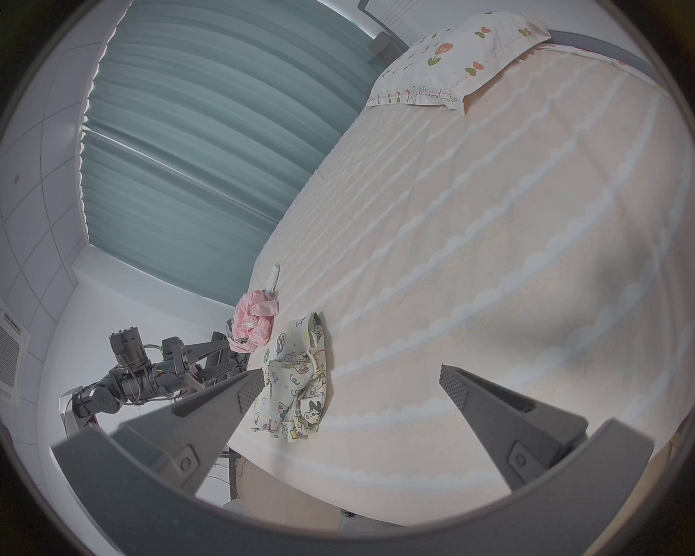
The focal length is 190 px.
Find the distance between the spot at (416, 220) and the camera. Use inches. Approximately 10.5 in.
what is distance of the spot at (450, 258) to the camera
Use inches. Somewhere near 8.0 in.
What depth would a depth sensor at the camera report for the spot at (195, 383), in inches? It's about 9.1 in away.
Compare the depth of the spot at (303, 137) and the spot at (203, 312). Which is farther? The spot at (203, 312) is further away.
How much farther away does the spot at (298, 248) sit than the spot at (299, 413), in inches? The spot at (298, 248) is 16.7 in farther back.
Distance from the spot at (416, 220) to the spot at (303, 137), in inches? 54.3 in
